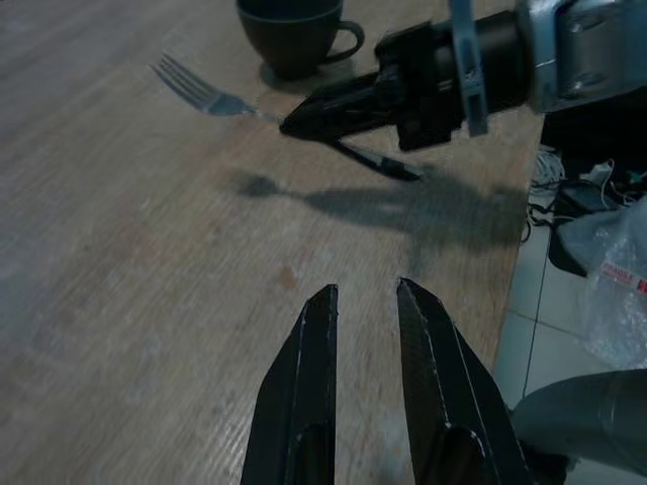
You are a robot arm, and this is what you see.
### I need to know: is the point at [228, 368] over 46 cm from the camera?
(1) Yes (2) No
(2) No

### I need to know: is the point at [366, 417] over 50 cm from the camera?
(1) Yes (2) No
(2) No

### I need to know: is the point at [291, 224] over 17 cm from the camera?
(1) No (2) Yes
(2) Yes

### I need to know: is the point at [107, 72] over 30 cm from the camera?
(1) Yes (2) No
(1) Yes

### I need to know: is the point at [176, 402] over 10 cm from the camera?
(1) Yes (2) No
(1) Yes

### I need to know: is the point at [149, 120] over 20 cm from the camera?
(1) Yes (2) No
(1) Yes

